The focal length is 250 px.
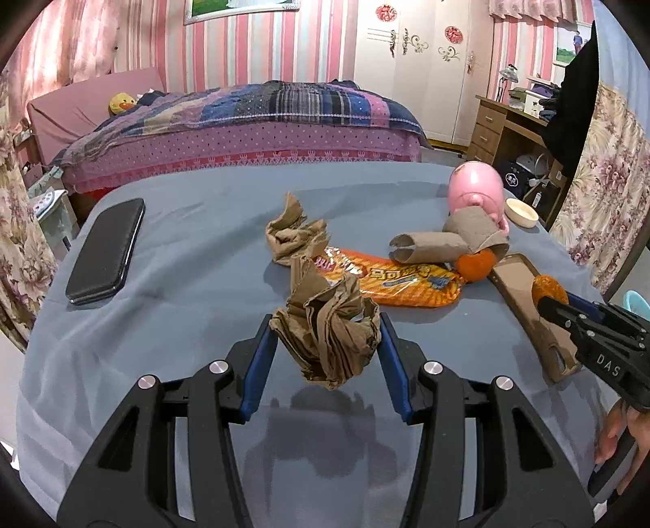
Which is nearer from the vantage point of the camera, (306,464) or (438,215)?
(306,464)

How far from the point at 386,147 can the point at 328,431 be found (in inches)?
44.82

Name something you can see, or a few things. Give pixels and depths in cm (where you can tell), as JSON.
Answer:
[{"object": "grey-blue tablecloth", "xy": [183, 284], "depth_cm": 18.3}, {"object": "black smartphone", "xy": [108, 252]}]

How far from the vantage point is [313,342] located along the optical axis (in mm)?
98

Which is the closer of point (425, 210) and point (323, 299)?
point (323, 299)

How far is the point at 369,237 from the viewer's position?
0.239m

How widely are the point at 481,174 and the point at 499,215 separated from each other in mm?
52

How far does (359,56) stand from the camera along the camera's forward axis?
1744 mm

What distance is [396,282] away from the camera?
18.5 centimetres

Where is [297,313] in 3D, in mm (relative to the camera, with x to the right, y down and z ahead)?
(-12, 24, 106)

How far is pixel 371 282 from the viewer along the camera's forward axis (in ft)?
0.623

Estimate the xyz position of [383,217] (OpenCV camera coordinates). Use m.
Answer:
(0.064, -0.045, 0.265)

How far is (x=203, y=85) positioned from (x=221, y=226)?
3082 mm

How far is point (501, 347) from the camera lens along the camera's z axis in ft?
0.502

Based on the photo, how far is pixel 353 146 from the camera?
1.033 m

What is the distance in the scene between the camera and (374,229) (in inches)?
9.76

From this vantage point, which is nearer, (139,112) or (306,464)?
(306,464)

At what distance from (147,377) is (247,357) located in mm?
37
